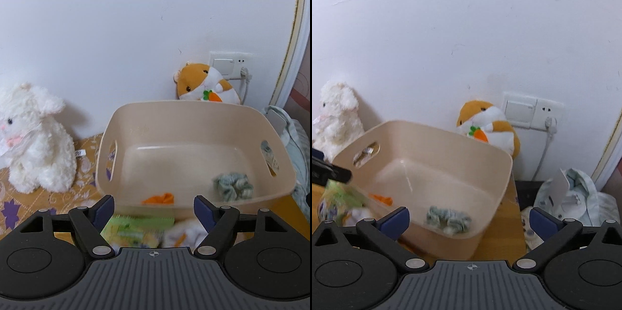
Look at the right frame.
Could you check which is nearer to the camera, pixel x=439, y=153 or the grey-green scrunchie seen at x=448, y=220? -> grey-green scrunchie seen at x=448, y=220
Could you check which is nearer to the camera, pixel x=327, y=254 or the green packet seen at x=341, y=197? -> pixel x=327, y=254
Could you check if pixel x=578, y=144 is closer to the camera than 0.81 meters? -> Yes
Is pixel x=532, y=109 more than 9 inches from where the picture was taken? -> Yes
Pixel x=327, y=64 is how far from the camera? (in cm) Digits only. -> 38.3
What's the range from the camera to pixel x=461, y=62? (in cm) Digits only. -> 40.6
